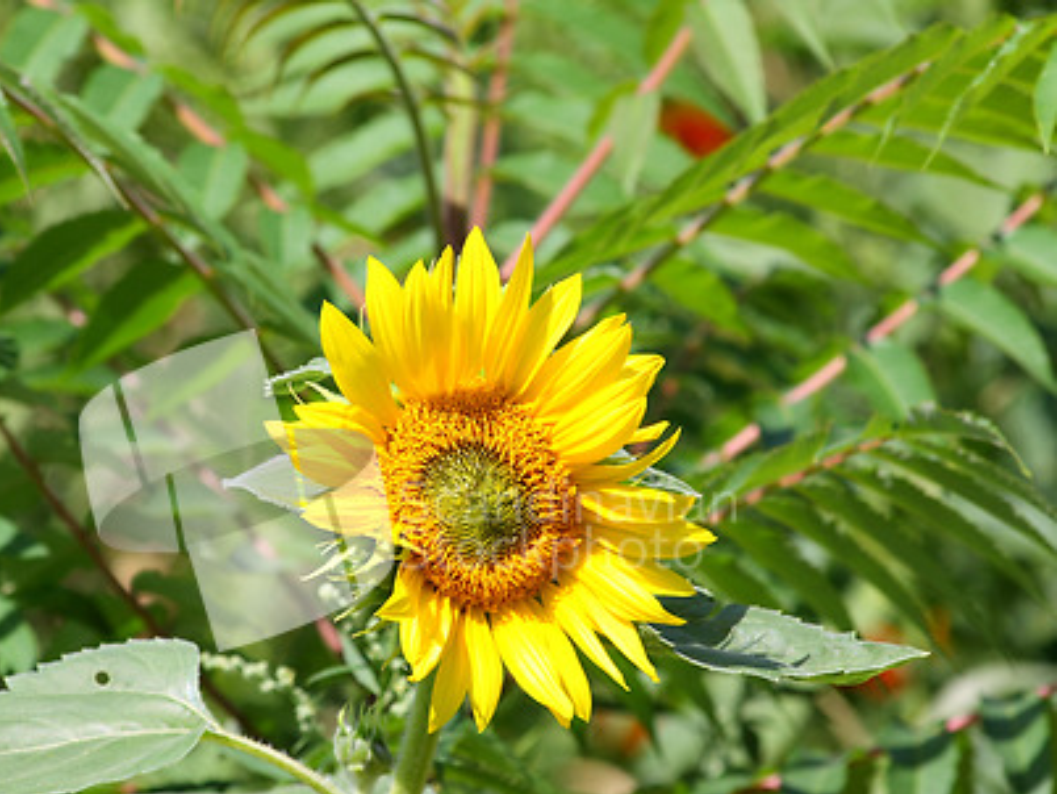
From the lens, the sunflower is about 51.2 cm away.
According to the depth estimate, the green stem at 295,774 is 51.0 cm from the camera.
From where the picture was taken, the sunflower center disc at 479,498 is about 50.7 cm away.
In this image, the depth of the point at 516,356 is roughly 50.9 cm.
